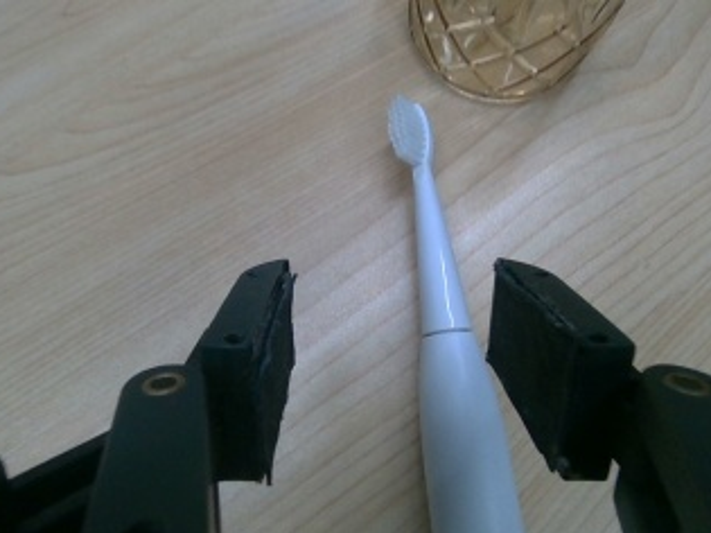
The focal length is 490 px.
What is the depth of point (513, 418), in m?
0.154
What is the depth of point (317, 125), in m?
0.186
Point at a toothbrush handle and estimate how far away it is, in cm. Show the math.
Pixel: (468, 473)
Edge pixels: (423, 444), (504, 434)
Apparent size = sqrt((504 - 423)^2 + (444 - 434)^2) = 82 px
Real size: about 2.3 cm
Distance = focal length * real size / apparent size = 490 * 2.3 / 82 = 13.7 cm
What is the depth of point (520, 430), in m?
0.154
